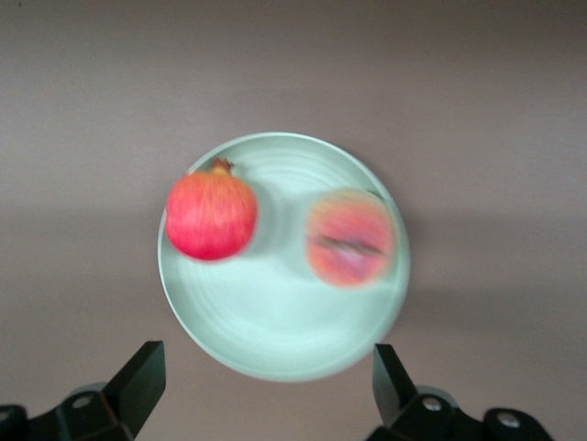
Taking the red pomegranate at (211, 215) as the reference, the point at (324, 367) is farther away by 53 mm.
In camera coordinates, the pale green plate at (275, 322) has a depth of 351 mm.
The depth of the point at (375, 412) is 353 mm.
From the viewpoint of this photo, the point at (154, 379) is 139 mm away.
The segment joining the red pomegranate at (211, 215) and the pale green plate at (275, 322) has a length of 136 mm.
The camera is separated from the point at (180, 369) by 374 mm.
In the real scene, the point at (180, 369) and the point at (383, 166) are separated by 294 mm, point to point.
